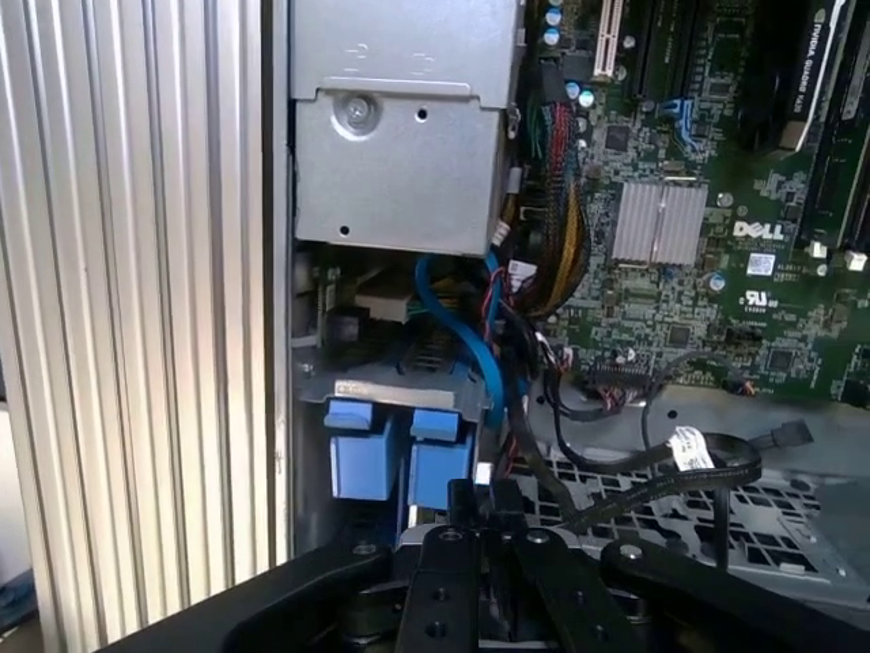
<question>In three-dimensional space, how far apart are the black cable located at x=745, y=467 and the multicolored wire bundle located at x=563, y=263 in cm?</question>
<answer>10.3 cm</answer>
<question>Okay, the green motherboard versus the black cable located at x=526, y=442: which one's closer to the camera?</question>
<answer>The black cable</answer>
